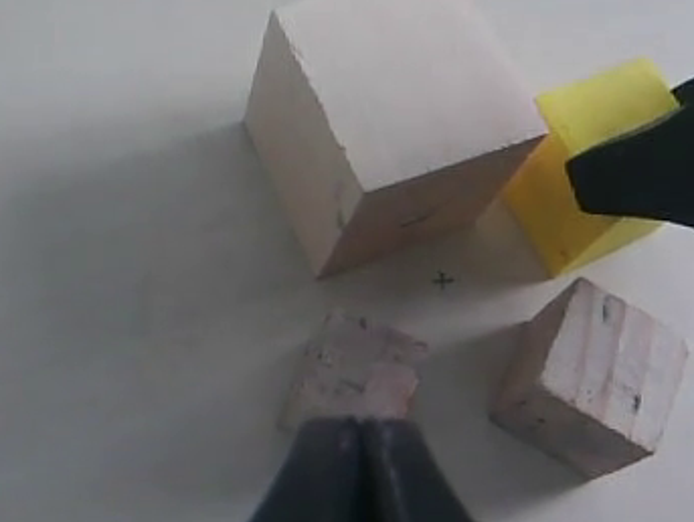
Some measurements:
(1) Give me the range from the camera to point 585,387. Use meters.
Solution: Somewhere near 0.360 meters.
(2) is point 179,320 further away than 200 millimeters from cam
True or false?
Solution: true
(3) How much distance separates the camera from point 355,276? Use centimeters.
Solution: I'd estimate 41.2 centimeters.
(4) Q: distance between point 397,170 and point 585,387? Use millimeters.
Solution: ~104 millimeters
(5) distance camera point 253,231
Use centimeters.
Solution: It's roughly 41.0 centimeters from the lens.
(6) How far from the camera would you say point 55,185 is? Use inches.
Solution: 15.7 inches, roughly.
